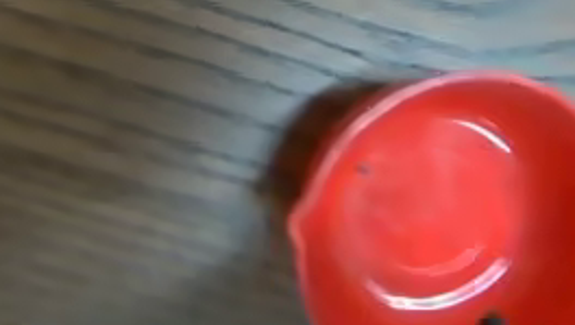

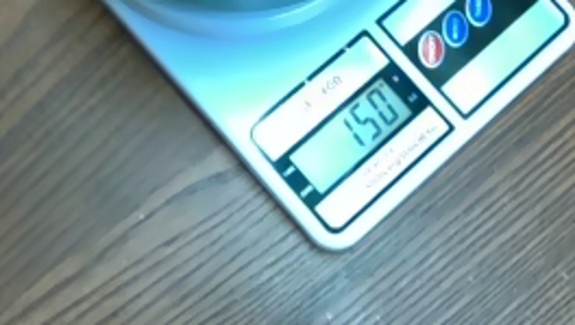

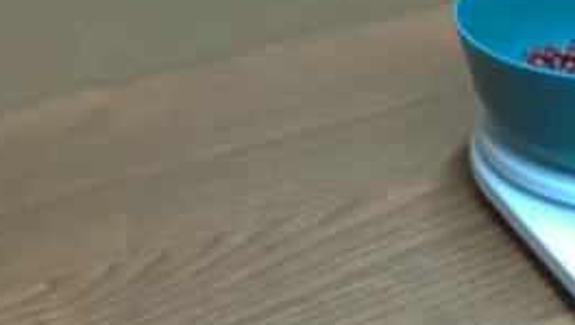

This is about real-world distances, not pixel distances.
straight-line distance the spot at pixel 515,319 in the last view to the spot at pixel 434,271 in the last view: 47 millimetres
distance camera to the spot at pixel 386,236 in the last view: 380 millimetres
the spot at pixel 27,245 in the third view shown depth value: 429 millimetres
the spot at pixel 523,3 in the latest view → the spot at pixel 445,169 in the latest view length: 105 millimetres
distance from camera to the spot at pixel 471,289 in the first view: 155 millimetres
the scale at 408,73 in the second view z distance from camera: 296 millimetres
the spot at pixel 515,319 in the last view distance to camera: 319 millimetres
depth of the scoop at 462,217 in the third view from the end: 154 millimetres
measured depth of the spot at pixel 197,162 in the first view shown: 157 millimetres
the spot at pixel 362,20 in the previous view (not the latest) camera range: 297 millimetres
